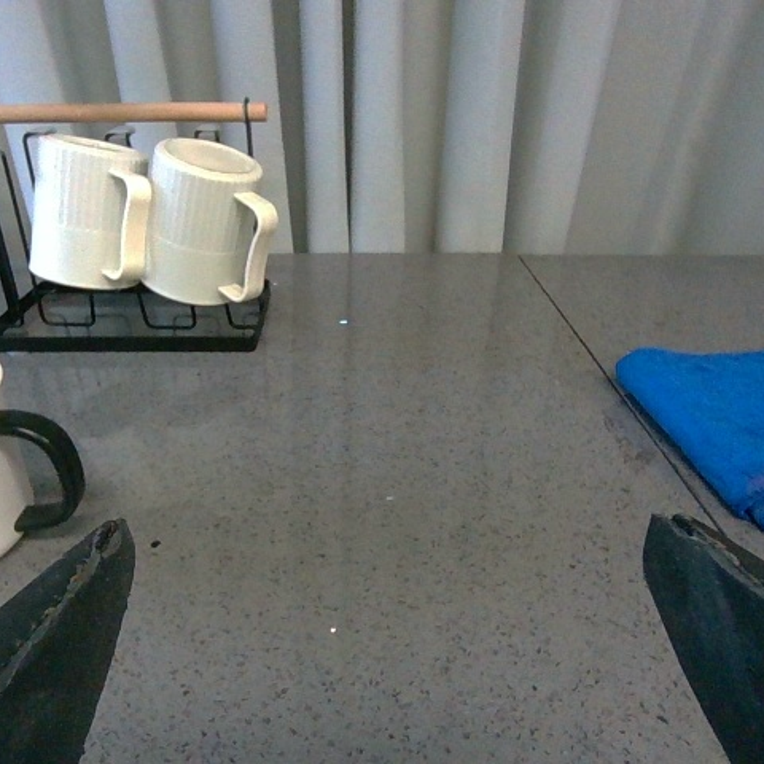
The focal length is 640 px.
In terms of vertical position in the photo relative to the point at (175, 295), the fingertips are further down.
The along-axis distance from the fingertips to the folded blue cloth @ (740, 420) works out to 23.9 cm.
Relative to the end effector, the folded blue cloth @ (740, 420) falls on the right.
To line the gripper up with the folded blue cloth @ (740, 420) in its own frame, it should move 24.2 cm right and 13.3 cm down.
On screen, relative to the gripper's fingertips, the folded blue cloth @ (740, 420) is higher.
